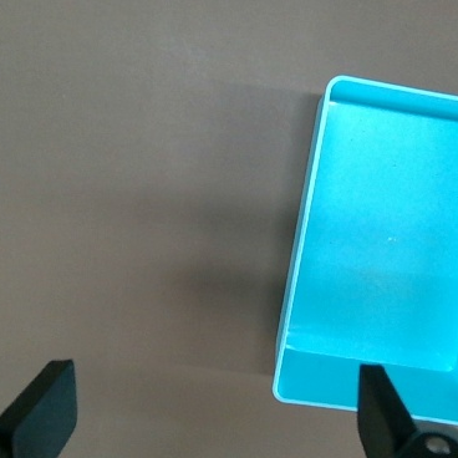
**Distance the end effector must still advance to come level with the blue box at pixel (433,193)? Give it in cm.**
38.6

